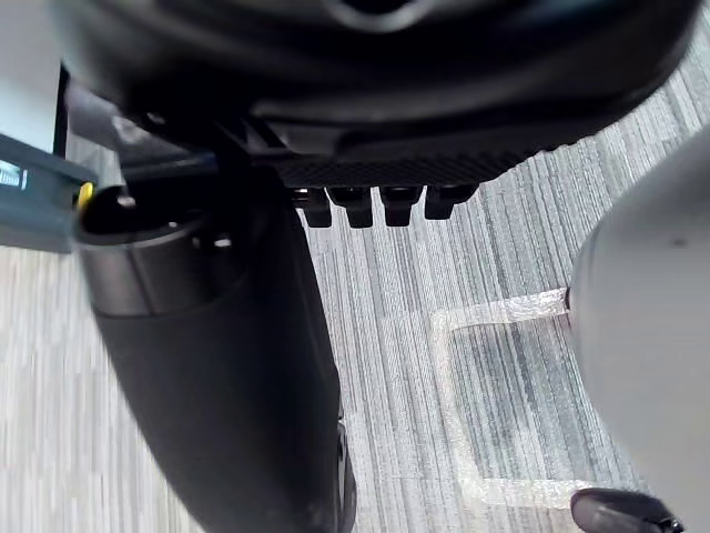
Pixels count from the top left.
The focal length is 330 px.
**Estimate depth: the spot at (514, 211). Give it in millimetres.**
589 millimetres

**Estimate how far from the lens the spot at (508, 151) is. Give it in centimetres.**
5.9 centimetres

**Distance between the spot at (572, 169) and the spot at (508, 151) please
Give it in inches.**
24.1 inches

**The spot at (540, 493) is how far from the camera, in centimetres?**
52.2 centimetres

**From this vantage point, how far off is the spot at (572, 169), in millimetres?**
556 millimetres

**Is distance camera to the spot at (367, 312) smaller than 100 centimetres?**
Yes

